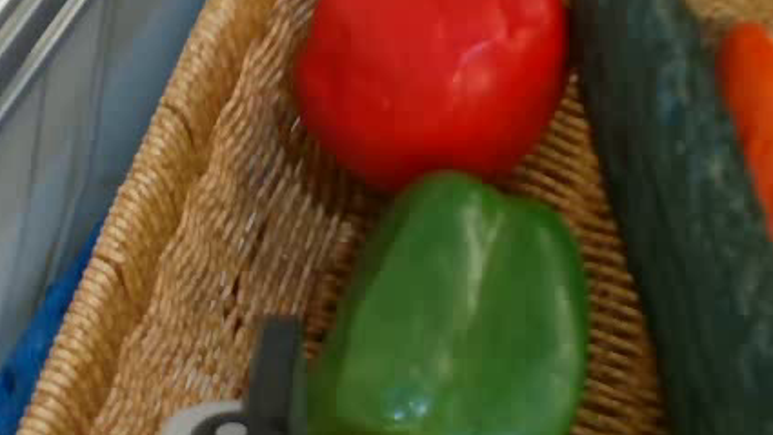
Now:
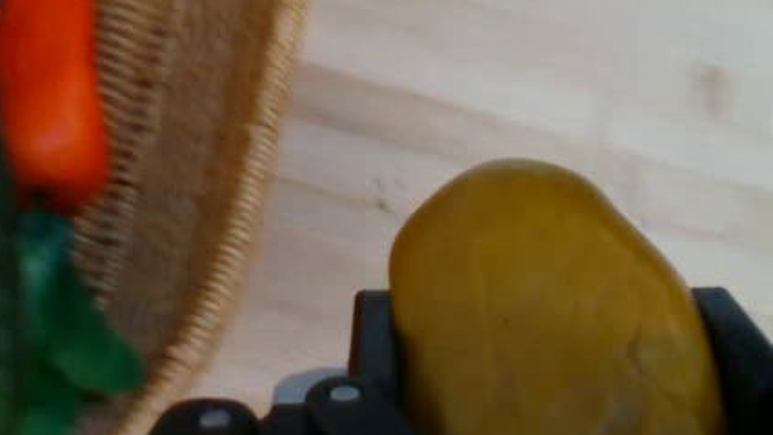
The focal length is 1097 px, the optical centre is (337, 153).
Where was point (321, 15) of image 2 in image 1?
out of view
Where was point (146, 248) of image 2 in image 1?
out of view
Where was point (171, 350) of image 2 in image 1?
out of view
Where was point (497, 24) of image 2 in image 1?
out of view
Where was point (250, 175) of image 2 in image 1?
out of view
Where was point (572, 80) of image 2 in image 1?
out of view
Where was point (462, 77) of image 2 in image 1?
out of view
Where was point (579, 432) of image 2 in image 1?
out of view
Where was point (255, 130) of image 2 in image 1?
out of view
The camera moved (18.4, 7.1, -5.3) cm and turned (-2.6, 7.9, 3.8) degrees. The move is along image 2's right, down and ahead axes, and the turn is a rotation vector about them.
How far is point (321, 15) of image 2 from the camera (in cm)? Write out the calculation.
Match in image 1: out of view, so can't triangulate
Depth ≈ 42.1 cm
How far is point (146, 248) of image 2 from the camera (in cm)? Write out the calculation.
Match in image 1: out of view, so can't triangulate
Depth ≈ 36.7 cm
